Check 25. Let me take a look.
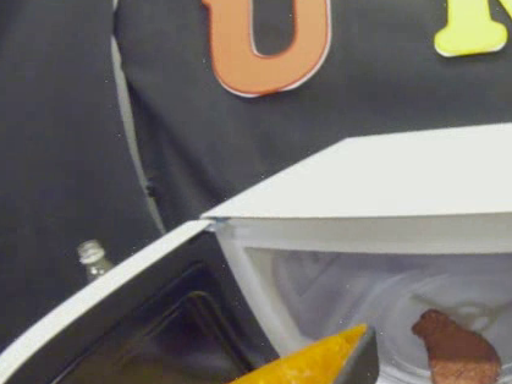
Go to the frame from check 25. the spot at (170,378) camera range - 228 mm
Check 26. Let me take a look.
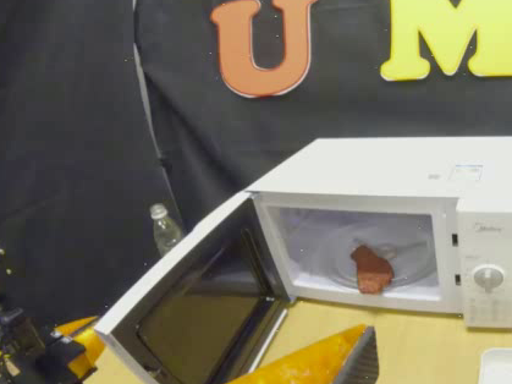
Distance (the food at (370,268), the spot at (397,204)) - 200 mm
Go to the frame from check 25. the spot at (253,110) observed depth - 736 mm
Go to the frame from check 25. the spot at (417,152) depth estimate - 331 mm
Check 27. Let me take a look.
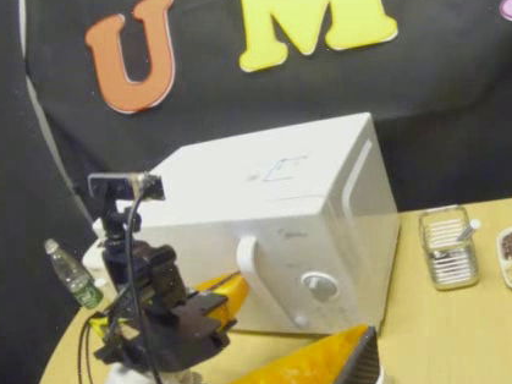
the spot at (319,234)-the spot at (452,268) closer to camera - The spot at (319,234)
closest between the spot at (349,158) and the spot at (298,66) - The spot at (349,158)
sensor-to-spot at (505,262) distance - 501 mm
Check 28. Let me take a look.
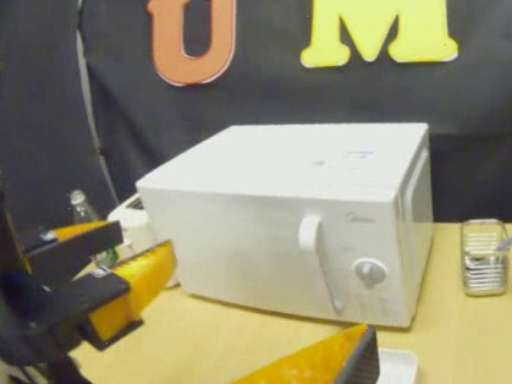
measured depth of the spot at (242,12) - 883 mm
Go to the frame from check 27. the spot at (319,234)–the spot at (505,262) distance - 324 mm
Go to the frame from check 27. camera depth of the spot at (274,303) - 485 mm
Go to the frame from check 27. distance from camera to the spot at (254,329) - 593 mm
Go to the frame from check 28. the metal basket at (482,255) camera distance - 526 mm
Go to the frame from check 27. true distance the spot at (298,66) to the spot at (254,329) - 595 mm
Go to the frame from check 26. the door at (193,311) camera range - 476 mm
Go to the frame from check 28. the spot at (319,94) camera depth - 891 mm
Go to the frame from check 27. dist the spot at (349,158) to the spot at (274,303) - 236 mm
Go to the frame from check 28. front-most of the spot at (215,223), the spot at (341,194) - The spot at (341,194)
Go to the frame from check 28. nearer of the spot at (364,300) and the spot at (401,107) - The spot at (364,300)
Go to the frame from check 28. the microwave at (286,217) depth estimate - 491 mm
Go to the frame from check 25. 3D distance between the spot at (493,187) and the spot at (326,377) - 154 mm
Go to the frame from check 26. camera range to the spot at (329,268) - 679 mm
